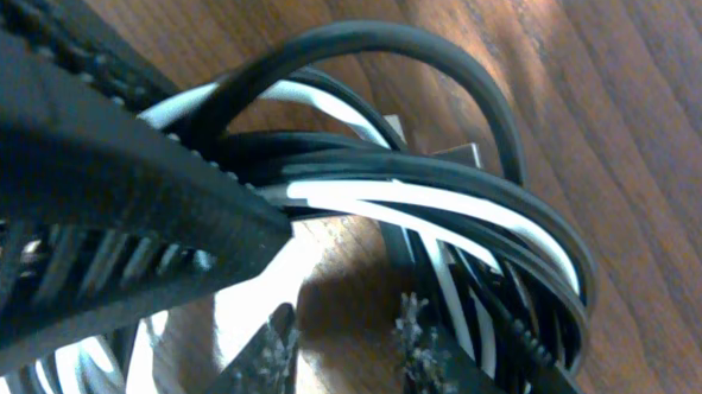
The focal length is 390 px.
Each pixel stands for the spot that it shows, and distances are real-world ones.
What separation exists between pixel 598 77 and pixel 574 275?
1.99 inches

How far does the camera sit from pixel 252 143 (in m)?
0.063

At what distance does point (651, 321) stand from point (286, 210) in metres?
0.096

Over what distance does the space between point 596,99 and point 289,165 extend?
7.8 centimetres

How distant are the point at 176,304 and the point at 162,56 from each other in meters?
0.065

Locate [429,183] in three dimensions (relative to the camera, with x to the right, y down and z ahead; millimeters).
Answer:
(13, -2, 63)

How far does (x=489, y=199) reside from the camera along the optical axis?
6.5 centimetres

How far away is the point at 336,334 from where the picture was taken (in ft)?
0.330

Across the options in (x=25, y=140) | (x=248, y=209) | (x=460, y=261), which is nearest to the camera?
(x=25, y=140)

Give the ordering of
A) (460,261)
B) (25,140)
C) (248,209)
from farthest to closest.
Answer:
1. (460,261)
2. (248,209)
3. (25,140)

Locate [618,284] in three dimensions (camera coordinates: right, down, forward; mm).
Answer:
(67, 22, 98)

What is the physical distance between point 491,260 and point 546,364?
0.023 m

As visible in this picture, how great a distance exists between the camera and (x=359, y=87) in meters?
0.095

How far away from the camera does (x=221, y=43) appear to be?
9.5 centimetres

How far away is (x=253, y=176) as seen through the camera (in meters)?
0.062

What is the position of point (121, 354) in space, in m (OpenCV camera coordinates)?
(-0.057, 0.039, 0.092)

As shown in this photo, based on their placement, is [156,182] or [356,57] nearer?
[156,182]

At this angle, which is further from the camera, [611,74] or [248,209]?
[611,74]

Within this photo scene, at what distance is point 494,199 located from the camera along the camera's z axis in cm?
6.5

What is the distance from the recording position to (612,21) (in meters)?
0.092

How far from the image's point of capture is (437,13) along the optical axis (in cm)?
9.3

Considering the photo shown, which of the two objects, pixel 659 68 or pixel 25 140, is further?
pixel 659 68

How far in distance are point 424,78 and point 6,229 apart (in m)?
0.084
